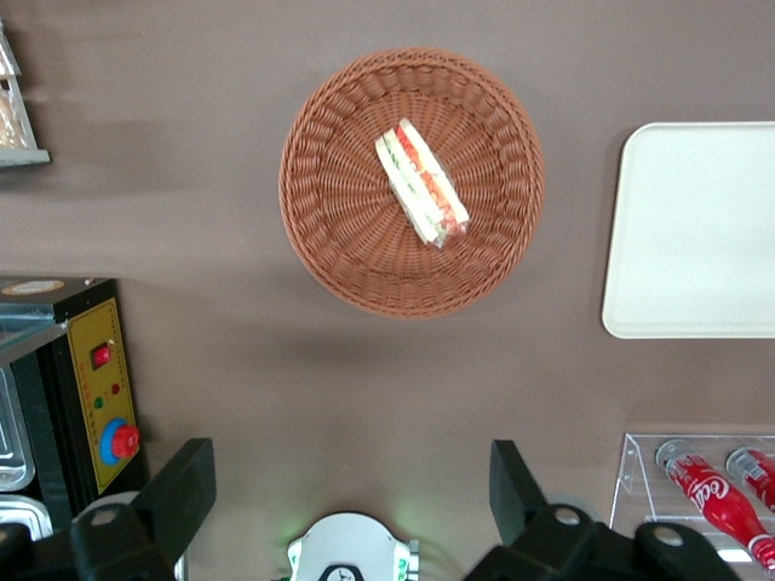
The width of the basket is 29.2 cm.
